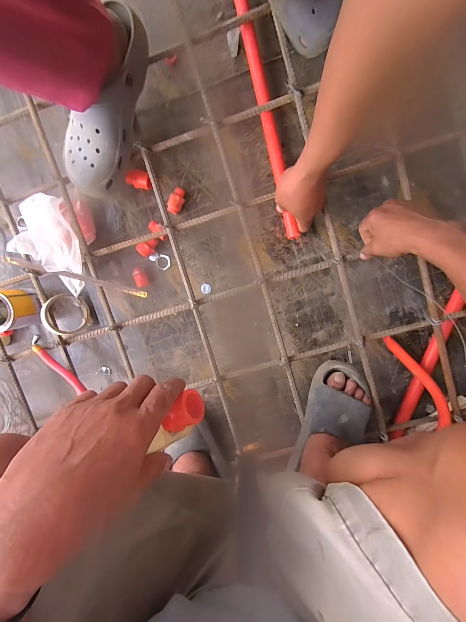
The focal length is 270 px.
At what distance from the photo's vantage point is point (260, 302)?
586 mm

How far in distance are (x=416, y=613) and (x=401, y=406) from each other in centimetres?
52.0

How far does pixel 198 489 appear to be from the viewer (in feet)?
1.156

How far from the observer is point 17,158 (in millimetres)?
604

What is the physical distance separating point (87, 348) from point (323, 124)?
641 mm

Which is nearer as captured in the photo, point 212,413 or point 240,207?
point 240,207

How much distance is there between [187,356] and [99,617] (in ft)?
1.380

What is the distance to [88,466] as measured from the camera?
179mm

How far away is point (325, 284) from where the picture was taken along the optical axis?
0.579 metres

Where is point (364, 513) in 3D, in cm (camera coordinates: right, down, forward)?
(9.3, 14.3, 19.2)

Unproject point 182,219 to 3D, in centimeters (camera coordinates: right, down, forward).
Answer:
(-10.8, -19.5, 58.1)

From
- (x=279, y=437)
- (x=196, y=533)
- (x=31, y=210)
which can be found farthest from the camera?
(x=279, y=437)

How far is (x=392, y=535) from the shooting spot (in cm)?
16.9

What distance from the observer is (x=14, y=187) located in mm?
617

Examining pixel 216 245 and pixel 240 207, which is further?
pixel 216 245

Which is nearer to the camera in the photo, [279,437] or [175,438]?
[175,438]

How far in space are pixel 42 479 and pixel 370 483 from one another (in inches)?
9.22

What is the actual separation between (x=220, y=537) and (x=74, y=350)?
497 mm

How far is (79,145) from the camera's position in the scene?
47.6 cm

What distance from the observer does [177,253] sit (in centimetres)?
53.3

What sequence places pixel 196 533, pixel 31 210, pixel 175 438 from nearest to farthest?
pixel 175 438 < pixel 196 533 < pixel 31 210

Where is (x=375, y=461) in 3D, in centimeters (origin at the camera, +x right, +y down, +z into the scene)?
(12.3, 12.9, 23.4)

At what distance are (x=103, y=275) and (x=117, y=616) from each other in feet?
1.798
